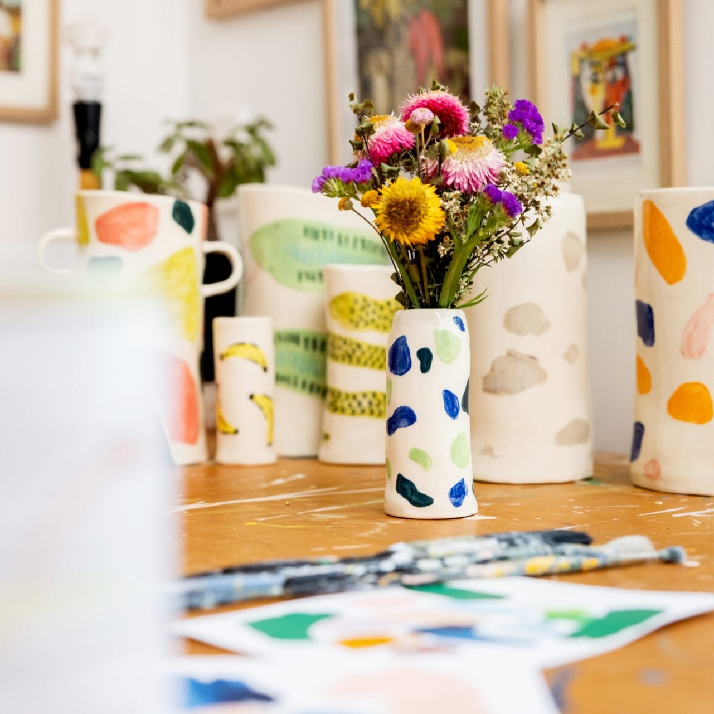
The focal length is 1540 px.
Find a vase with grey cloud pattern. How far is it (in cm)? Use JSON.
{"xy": [535, 359], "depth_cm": 106.4}
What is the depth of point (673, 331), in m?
1.012
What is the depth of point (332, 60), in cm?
151.8
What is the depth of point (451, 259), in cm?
96.5
